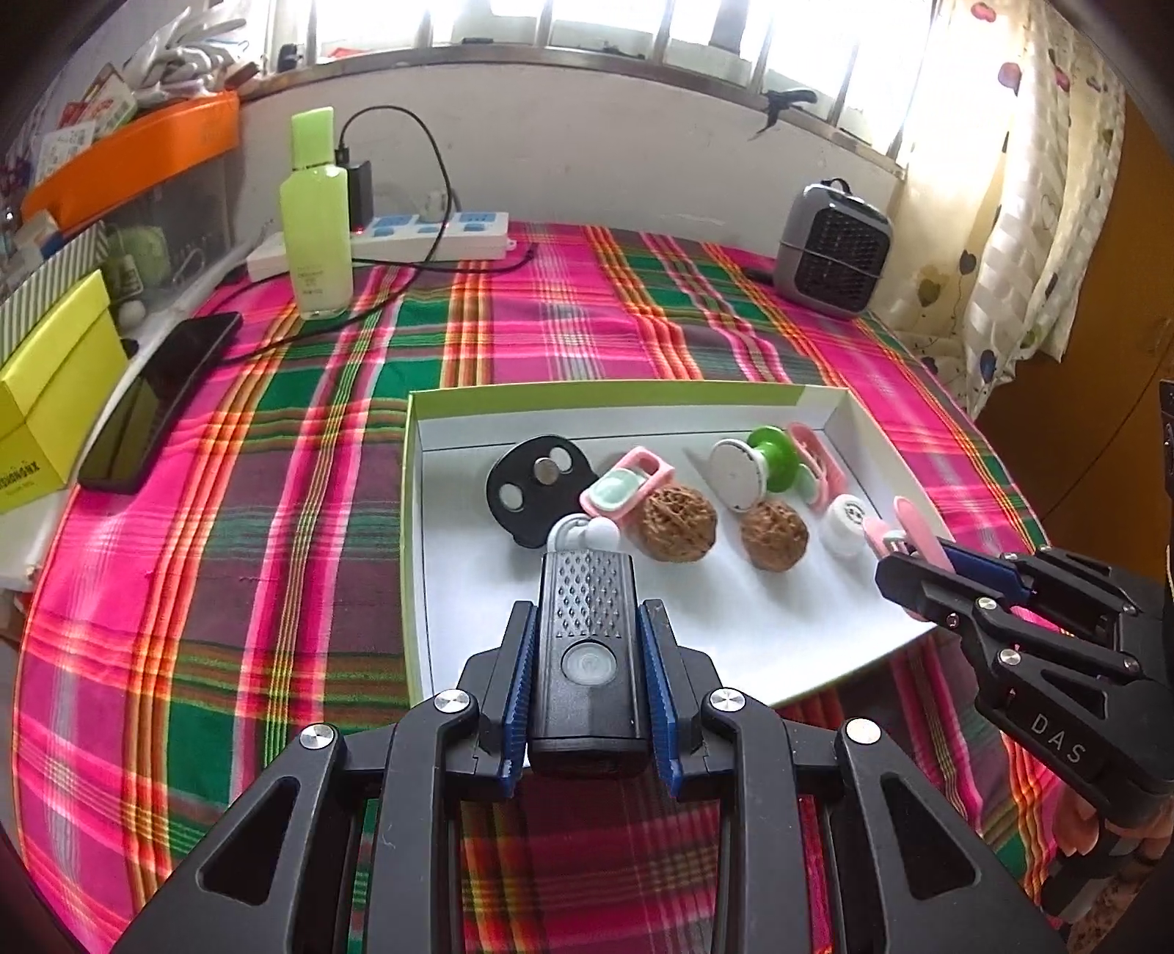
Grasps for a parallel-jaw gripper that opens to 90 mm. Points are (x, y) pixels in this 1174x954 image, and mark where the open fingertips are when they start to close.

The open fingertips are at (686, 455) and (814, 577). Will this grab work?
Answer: Yes

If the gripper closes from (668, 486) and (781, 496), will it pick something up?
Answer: Yes

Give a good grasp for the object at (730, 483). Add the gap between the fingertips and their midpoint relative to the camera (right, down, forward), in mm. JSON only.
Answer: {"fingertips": [[711, 445], [784, 603]], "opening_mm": 88, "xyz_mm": [71, 8, 194]}

